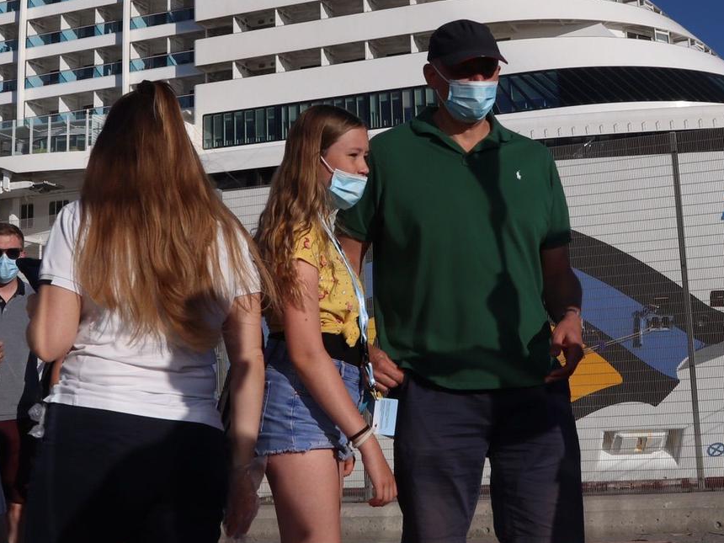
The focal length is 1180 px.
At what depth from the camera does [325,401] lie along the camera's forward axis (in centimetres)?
290

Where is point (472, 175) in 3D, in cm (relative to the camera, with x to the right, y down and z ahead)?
(31, -27, 327)

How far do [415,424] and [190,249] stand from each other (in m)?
0.89

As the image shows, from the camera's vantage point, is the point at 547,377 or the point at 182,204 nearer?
the point at 182,204

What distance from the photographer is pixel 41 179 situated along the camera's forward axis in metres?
29.2

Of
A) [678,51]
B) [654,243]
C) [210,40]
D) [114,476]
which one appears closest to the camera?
[114,476]

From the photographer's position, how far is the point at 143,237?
2.54m

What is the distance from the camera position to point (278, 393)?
9.94ft

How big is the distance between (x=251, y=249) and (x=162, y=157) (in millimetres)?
299

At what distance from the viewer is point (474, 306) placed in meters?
3.14

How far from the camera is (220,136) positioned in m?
28.1

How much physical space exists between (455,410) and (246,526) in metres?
0.62

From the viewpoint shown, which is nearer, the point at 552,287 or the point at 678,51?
the point at 552,287

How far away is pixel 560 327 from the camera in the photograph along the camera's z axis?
126 inches

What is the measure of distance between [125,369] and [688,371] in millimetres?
6201

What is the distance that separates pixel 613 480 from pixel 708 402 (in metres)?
0.83

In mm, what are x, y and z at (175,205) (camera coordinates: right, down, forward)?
(-410, -145, 2578)

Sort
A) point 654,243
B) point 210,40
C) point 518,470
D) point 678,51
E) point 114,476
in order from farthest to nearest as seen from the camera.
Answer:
point 210,40 → point 678,51 → point 654,243 → point 518,470 → point 114,476

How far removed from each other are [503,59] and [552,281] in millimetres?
640

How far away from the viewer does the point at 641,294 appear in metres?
8.65

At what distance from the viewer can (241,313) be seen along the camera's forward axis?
8.58 feet

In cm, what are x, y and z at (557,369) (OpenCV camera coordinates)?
(52, 26, 316)

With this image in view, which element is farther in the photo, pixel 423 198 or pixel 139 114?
pixel 423 198
